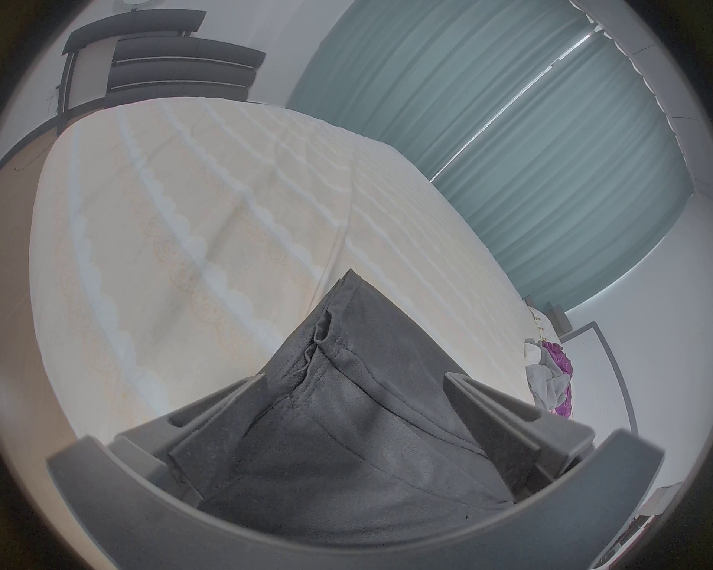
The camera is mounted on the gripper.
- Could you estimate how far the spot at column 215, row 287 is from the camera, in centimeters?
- Maybe 11.7 cm.
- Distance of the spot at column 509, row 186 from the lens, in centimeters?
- 107.0 cm, roughly.
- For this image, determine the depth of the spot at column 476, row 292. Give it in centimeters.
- It's about 43.7 cm away.
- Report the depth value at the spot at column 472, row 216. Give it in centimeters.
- 130.1 cm, roughly.
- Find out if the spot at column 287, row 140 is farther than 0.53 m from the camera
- no
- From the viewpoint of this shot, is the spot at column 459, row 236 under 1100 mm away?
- yes
